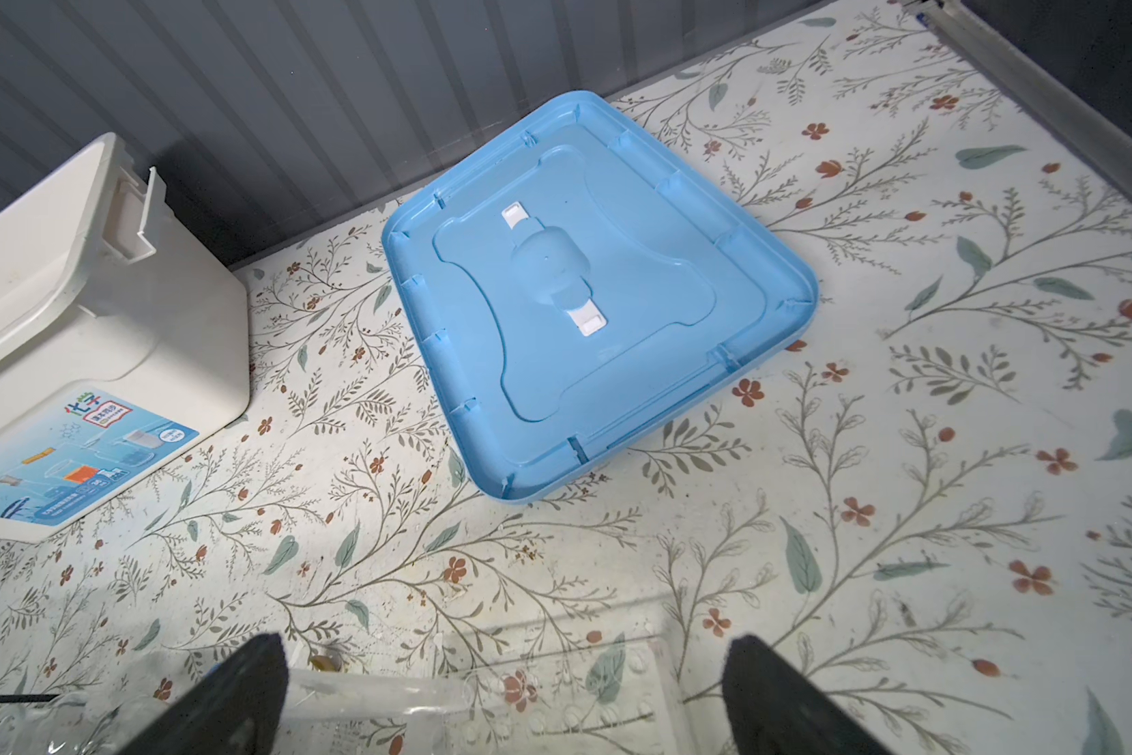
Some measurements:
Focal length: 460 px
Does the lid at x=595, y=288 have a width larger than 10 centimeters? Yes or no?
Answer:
Yes.
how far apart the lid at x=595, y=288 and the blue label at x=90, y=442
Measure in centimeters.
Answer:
Best guess: 43.4 centimeters.
